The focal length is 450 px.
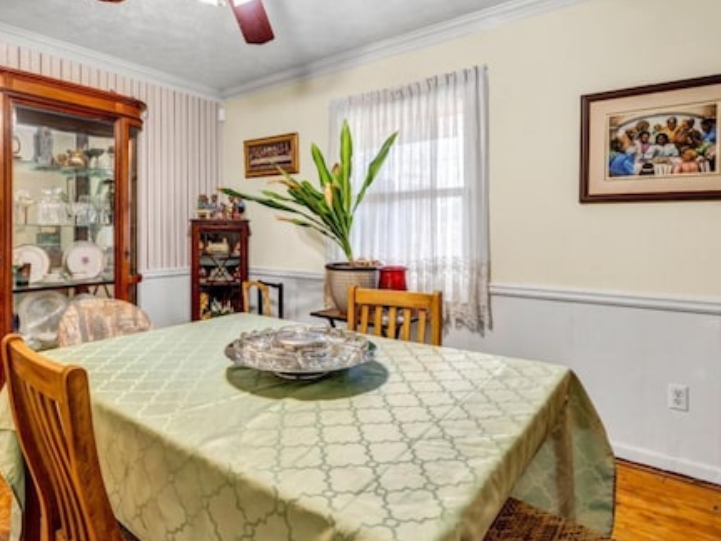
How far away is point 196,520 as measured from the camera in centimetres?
82

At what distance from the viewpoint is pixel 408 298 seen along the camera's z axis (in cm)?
191

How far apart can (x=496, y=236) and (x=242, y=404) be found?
6.70ft

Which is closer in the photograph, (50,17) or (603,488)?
(603,488)

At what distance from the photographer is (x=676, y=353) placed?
2374 mm

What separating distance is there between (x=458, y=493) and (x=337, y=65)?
3.06 m

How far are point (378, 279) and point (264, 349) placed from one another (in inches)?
53.1

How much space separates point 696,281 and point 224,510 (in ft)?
7.72

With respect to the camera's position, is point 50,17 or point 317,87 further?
point 317,87

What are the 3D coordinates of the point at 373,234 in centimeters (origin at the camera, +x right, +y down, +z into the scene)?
(6, -25, 314)

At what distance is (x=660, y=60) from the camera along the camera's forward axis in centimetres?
231

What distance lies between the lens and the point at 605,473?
1.42m

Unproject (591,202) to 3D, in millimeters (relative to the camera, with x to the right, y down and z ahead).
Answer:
(1148, -354, 2487)

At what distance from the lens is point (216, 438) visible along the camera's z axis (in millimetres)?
880

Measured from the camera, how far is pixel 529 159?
2622 millimetres

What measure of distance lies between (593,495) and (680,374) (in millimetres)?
1265

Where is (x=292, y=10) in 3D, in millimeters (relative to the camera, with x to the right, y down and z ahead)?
(-389, -1470, 2451)

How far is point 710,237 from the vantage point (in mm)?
2283

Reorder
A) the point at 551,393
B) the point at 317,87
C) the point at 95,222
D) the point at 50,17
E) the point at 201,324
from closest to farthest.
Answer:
the point at 551,393 < the point at 201,324 < the point at 50,17 < the point at 95,222 < the point at 317,87

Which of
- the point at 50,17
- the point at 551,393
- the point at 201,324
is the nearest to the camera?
the point at 551,393

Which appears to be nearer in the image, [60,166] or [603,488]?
[603,488]

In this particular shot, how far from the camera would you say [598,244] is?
2.50 m

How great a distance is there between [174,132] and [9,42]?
1.25m
